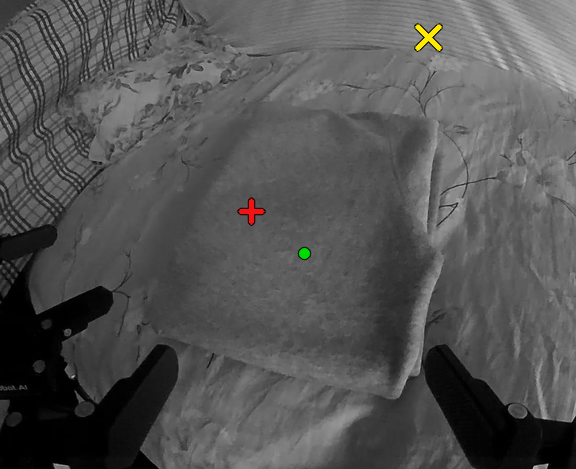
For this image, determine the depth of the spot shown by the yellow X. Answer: 0.404 m
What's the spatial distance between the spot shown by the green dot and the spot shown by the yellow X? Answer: 0.481 m
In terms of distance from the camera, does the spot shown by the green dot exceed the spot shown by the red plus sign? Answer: No
